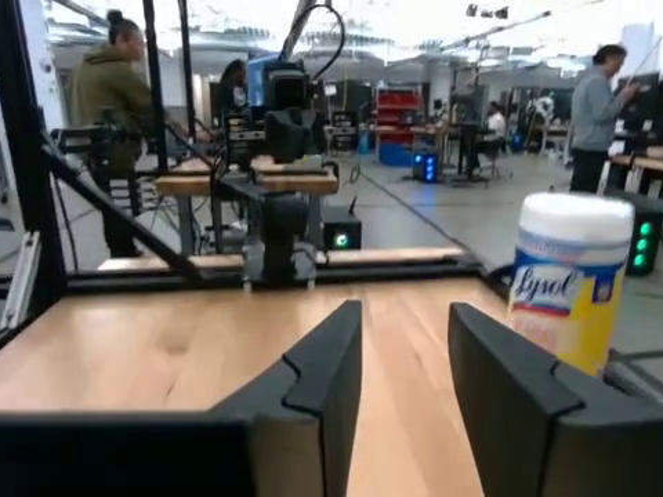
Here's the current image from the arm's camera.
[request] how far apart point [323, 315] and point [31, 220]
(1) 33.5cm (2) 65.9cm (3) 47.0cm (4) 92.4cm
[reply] 3
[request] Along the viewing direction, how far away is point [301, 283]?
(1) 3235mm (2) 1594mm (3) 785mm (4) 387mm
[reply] 3
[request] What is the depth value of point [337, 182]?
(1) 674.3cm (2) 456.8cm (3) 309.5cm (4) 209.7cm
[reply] 4
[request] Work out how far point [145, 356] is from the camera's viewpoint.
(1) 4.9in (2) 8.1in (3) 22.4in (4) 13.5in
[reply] 3
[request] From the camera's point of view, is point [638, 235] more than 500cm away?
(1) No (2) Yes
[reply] 1
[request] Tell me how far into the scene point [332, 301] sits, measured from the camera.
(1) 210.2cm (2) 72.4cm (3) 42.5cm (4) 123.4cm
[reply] 2
